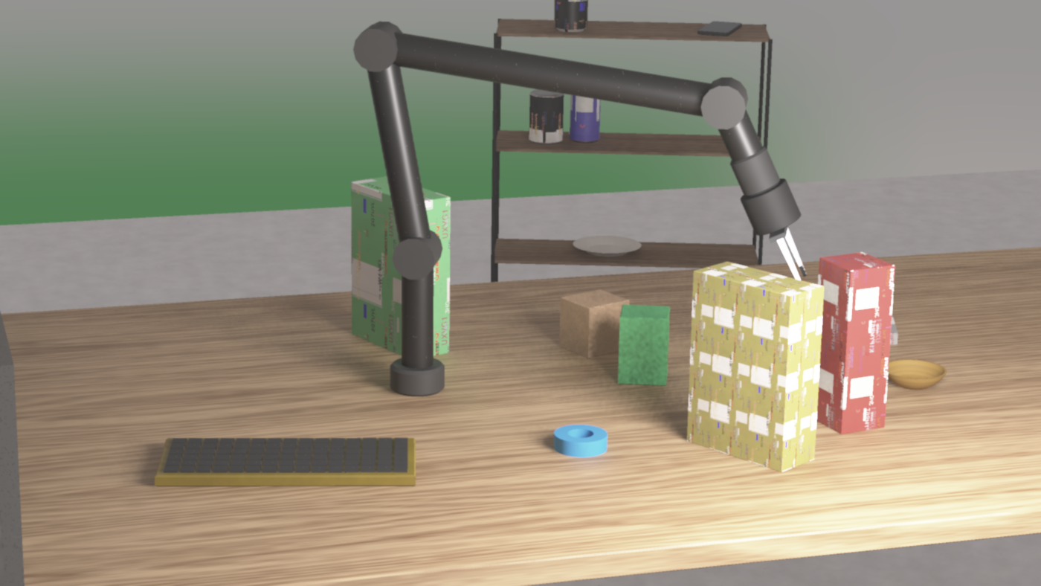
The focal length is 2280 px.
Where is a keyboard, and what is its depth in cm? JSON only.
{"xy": [287, 462], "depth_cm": 267.3}
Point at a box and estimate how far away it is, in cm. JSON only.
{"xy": [854, 341], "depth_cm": 281.8}
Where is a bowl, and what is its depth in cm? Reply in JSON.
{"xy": [915, 373], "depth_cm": 306.4}
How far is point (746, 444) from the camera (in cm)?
274.6
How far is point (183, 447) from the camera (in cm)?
271.6
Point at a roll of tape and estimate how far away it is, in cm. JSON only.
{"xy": [580, 440], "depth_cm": 275.5}
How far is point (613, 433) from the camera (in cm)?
283.6
